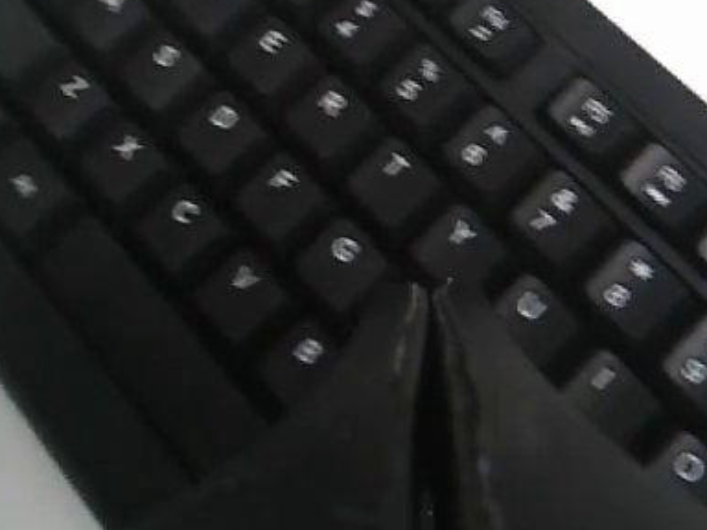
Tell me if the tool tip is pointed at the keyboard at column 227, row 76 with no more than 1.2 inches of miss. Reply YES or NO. NO
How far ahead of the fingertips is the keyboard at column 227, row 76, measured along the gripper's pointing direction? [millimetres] ~87 millimetres
